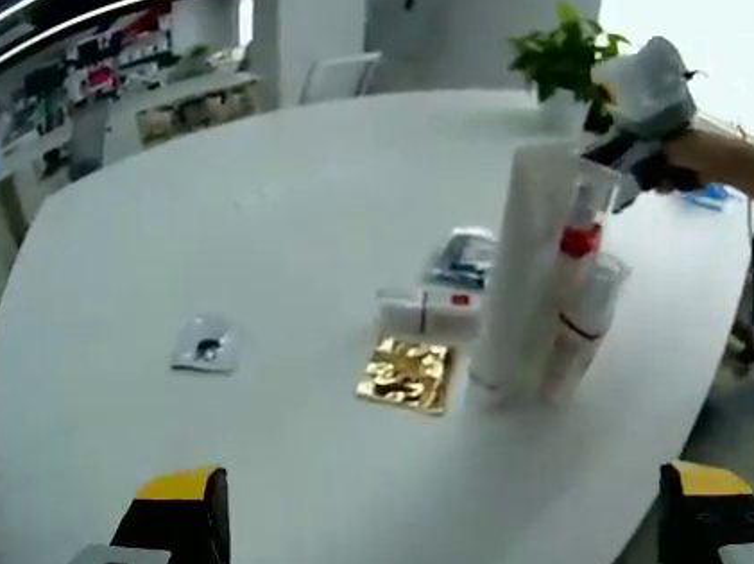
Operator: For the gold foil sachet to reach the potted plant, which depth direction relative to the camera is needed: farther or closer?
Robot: farther
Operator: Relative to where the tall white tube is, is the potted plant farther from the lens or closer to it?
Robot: farther
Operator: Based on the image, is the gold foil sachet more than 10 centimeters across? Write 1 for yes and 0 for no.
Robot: 0
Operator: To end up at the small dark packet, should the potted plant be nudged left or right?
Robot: left
